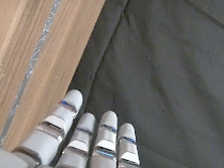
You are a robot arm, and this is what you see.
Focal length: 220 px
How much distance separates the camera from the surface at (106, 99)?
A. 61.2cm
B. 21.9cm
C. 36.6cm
A. 61.2cm
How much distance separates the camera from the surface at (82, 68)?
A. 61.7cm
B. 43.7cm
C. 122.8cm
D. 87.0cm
A. 61.7cm
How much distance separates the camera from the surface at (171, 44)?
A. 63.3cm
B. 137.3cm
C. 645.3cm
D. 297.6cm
A. 63.3cm
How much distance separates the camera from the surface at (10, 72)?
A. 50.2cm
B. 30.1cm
B. 30.1cm
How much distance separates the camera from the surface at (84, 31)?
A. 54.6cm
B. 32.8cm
A. 54.6cm
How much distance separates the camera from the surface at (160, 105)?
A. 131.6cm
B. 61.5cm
B. 61.5cm
